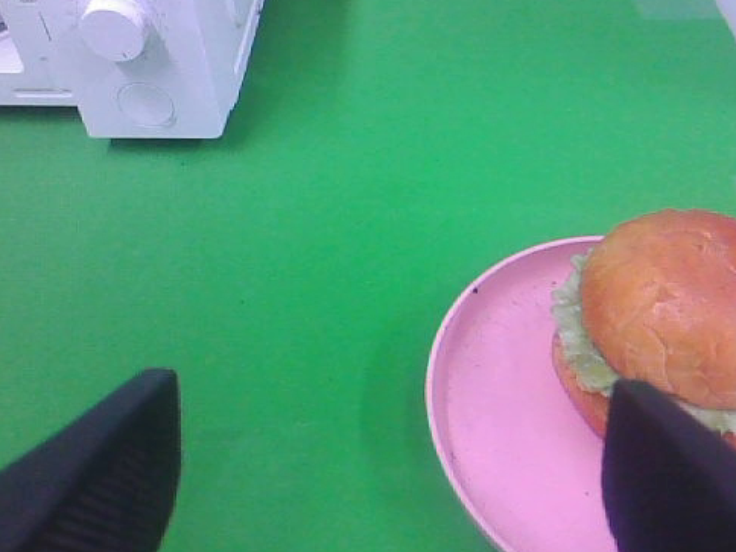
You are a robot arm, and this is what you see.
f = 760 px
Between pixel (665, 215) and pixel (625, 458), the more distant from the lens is pixel (665, 215).
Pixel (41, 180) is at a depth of 52 centimeters.
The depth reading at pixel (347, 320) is 44 centimeters.
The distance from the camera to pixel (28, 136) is 55 centimeters.
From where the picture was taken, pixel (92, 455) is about 9 centimeters away.
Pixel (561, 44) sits 60 centimeters from the camera.
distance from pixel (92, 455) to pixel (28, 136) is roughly 52 centimeters
